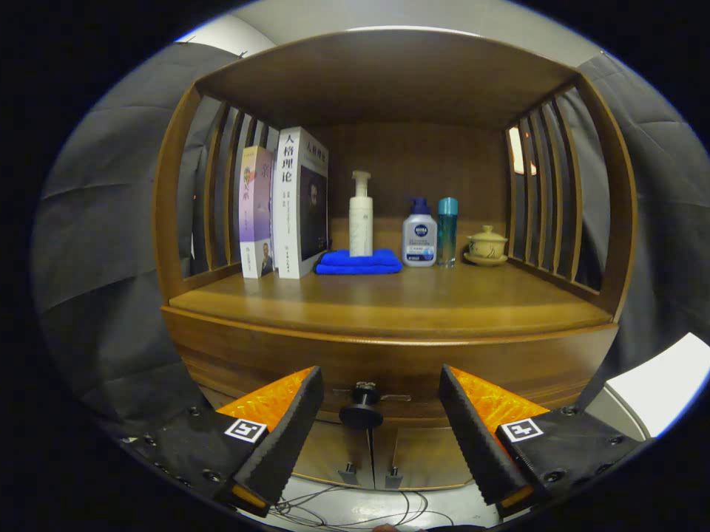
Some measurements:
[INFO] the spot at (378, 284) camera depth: 0.324 m
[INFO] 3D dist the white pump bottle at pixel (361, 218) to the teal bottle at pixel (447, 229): 0.156 m
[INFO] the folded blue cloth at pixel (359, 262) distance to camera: 0.377 m
